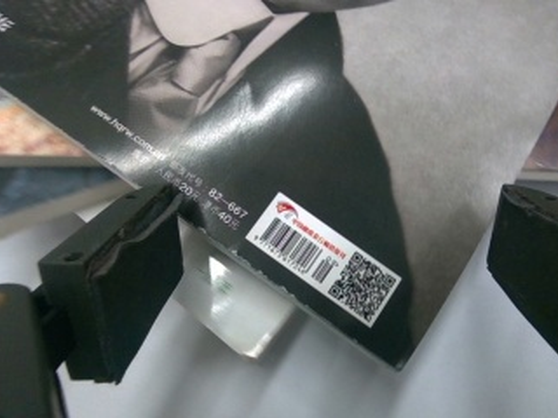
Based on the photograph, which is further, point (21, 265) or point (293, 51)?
point (21, 265)

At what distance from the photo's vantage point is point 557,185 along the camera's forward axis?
5.36 inches

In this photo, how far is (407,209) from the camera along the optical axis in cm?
9.1

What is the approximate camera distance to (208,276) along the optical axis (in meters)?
0.105

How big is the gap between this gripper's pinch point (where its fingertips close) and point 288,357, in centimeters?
4.6

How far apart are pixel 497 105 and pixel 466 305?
63mm

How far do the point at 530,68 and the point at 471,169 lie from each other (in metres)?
0.041

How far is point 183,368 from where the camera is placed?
0.113 m

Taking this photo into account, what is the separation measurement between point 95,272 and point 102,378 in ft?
0.063

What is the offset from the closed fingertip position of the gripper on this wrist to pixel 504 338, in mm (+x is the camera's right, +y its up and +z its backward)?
(53, -40, -4)

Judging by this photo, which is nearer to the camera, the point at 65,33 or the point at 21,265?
the point at 65,33

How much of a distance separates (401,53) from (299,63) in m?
0.029

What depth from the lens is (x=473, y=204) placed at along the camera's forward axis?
3.62 inches

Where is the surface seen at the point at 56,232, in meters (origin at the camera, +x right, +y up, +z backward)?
(-0.072, -0.008, -0.129)

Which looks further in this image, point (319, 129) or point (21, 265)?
point (21, 265)

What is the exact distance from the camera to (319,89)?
0.097 m

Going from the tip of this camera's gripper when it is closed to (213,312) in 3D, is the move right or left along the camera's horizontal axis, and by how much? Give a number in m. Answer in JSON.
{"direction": "left", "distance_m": 0.036}

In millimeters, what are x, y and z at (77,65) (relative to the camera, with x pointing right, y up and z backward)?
(-50, 36, -99)

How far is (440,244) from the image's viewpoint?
0.292ft

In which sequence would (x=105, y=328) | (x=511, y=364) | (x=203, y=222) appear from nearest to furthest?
1. (x=105, y=328)
2. (x=203, y=222)
3. (x=511, y=364)

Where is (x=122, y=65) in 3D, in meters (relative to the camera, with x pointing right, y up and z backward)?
(-0.039, 0.037, -0.099)

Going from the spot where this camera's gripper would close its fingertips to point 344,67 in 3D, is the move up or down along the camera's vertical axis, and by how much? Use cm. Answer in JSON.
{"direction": "up", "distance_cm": 4.0}

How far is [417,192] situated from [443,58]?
0.042 meters

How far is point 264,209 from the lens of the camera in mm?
89

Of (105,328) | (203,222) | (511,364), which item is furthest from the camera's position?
(511,364)

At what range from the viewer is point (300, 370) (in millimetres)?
112

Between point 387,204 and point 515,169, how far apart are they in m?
0.038
